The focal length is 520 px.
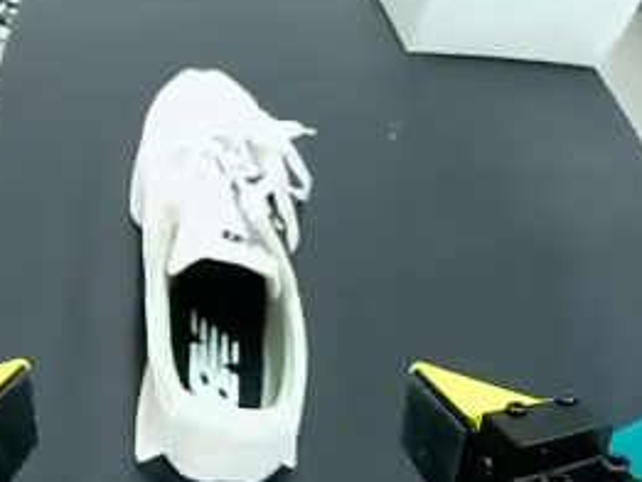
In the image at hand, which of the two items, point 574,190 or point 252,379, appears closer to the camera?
point 252,379

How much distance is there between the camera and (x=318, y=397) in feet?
1.045

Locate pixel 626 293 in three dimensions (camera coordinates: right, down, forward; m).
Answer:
(0.284, 0.054, 0.421)

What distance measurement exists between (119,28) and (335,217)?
0.281 meters

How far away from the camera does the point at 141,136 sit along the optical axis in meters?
0.386

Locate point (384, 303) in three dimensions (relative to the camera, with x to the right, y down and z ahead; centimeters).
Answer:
(4.5, 4.4, 36.2)

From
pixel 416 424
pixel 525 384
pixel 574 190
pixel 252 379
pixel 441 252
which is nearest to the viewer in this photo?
pixel 416 424

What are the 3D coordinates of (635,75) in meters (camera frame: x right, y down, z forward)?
(1.616, -0.755, 2.170)

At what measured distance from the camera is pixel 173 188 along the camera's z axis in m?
0.250

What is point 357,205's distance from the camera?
39.9 cm

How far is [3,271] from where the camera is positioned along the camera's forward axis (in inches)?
12.04

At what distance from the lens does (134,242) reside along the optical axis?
341 millimetres

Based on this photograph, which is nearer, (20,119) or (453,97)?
(20,119)

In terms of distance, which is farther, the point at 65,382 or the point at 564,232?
the point at 564,232

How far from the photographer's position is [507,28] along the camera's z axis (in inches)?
19.96

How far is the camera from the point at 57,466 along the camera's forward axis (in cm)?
25.7

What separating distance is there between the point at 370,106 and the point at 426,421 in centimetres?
38.9

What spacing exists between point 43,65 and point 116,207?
0.177 meters

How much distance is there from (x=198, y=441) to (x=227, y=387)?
0.195 ft

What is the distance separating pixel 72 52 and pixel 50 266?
221 millimetres

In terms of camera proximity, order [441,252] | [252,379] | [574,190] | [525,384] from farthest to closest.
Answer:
[574,190] > [441,252] > [525,384] > [252,379]

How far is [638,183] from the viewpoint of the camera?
1.656ft

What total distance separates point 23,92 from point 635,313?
1.905 feet
